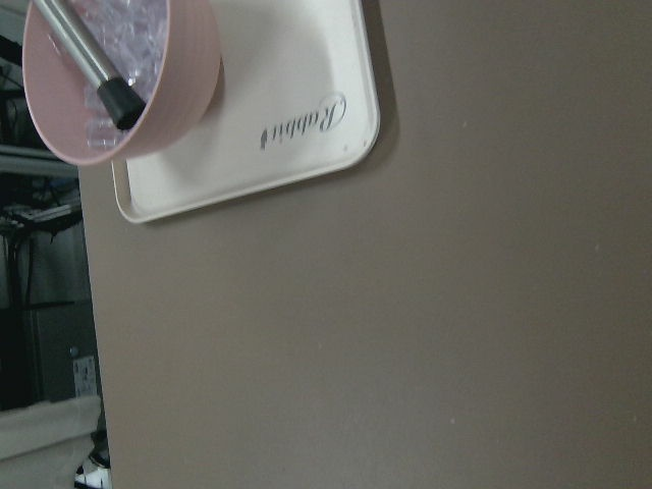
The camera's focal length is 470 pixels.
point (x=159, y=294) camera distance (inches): 18
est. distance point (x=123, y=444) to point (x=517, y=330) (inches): 17
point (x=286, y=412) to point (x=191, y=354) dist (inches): 5
